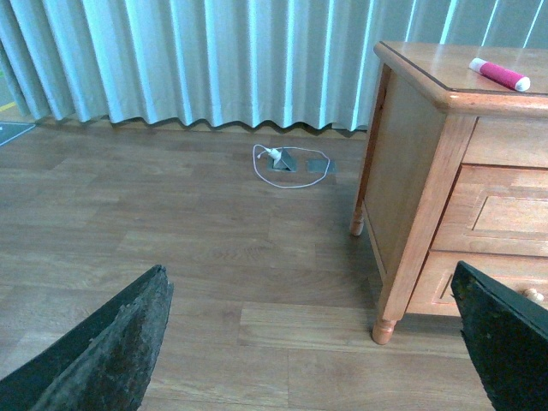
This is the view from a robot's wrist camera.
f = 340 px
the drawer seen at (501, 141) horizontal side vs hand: Right
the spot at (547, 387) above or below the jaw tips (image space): Below
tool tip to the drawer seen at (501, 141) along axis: 33.7 centimeters
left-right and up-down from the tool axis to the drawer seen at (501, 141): 27.9 centimeters right; 7.2 centimeters down
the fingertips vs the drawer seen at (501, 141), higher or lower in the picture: Lower
